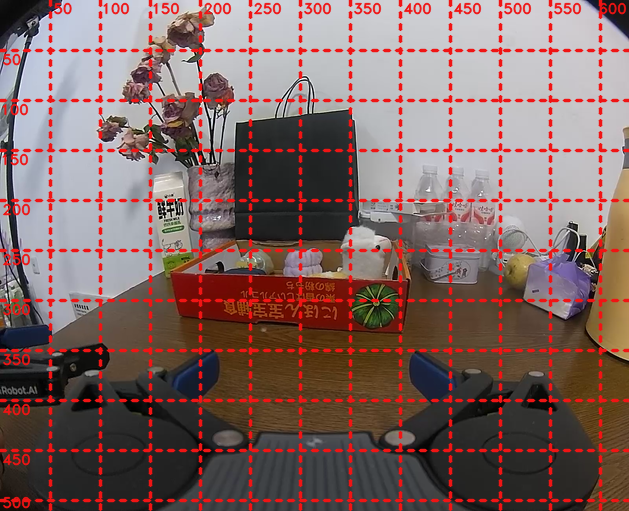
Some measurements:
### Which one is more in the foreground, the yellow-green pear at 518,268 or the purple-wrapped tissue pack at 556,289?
The purple-wrapped tissue pack.

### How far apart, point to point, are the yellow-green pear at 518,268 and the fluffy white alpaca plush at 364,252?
31.6 centimeters.

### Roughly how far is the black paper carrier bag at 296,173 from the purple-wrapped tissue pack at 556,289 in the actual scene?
51.0 centimeters.

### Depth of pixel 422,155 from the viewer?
57.1 centimeters.

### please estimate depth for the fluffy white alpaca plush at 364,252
35.8 centimeters.

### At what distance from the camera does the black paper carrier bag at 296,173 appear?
53.4 centimeters.

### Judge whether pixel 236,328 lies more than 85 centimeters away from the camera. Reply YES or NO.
NO.

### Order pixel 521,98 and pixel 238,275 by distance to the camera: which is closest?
Pixel 238,275.

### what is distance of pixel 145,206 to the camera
74.8 centimeters.

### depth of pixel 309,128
50.1 centimeters.

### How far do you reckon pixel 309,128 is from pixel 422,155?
25.7 centimeters.

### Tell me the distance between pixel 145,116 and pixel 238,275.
69.9 centimeters.

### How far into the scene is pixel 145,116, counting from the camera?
65.4 centimeters.

